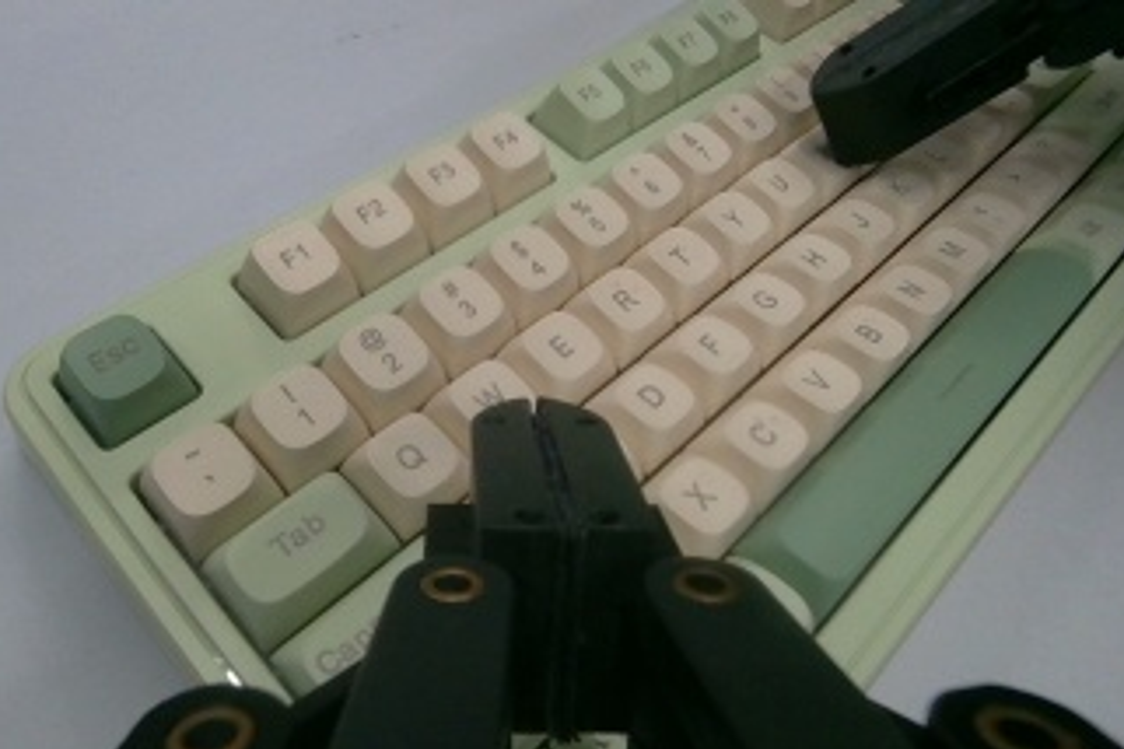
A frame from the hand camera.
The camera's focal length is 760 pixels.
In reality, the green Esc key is 1.8 cm wide.
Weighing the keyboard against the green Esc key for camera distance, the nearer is the green Esc key.
